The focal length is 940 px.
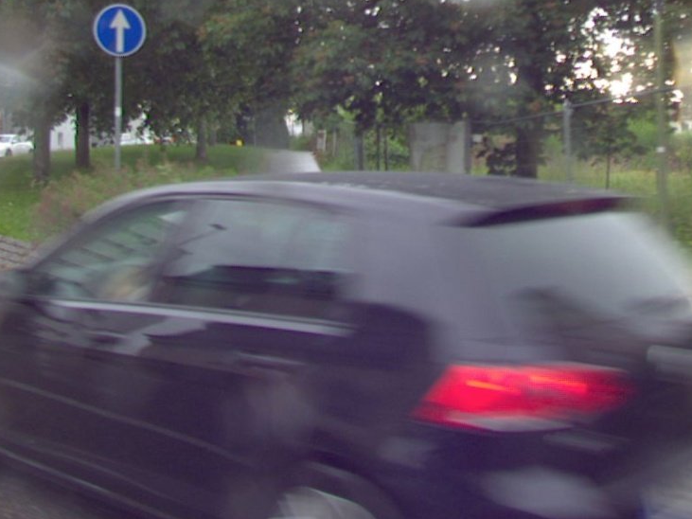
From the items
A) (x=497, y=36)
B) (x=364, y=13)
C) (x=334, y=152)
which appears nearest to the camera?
(x=497, y=36)

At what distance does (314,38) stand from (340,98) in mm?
2378

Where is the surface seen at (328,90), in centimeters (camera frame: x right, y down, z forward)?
(-24, -244, 1385)

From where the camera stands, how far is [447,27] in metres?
14.6

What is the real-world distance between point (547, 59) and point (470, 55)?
120cm

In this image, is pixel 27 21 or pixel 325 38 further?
pixel 27 21

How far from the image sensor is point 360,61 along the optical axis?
12588mm

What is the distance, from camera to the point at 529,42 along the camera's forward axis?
46.2 feet

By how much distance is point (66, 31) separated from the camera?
16.7m

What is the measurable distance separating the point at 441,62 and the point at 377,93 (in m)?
1.58

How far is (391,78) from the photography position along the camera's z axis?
13216mm

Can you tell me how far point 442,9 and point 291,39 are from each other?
3.57 meters

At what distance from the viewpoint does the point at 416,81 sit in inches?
570

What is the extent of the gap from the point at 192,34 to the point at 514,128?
24.8 ft

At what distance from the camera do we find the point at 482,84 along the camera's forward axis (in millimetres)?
14903

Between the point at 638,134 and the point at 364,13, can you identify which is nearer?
the point at 638,134

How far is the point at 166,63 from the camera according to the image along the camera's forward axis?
2074 centimetres

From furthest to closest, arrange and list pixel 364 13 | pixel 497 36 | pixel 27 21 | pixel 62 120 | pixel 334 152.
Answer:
pixel 334 152 → pixel 62 120 → pixel 27 21 → pixel 364 13 → pixel 497 36

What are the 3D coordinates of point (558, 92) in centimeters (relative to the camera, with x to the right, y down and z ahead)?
(342, -260, 1486)

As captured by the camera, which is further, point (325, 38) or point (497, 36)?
point (325, 38)

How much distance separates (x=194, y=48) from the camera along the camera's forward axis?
18.6 metres

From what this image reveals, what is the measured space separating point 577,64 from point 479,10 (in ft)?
6.92

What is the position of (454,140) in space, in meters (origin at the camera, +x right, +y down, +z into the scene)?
(1.67, -1.76, 14.23)
